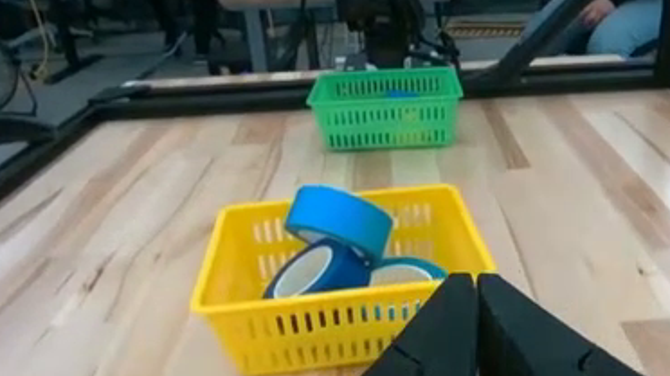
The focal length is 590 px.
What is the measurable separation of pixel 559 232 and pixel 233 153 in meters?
0.352

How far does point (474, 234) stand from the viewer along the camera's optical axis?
1.064 feet

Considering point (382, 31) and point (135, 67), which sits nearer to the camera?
point (382, 31)

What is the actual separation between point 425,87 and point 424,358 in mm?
613

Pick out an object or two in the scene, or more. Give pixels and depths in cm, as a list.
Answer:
- yellow basket (308, 328): 29.9 cm

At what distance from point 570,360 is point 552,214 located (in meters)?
0.405

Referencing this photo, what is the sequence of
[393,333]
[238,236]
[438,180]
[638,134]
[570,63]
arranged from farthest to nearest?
[570,63]
[638,134]
[438,180]
[238,236]
[393,333]

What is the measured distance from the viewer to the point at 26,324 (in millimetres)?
397

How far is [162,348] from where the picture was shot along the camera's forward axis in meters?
0.360

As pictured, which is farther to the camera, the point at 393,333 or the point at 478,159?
the point at 478,159

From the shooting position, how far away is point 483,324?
0.277ft

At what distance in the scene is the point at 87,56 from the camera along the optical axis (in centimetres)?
474.3

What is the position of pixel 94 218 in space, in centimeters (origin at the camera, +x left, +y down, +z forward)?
(20.0, 2.6, 52.8)

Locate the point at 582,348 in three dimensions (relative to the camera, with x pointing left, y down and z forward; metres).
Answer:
(-0.032, 0.021, 0.070)

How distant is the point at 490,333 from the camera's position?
0.271 feet

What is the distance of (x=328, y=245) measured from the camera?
0.349 meters

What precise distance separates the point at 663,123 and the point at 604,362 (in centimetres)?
62.7

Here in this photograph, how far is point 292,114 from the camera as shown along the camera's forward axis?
28.88 inches
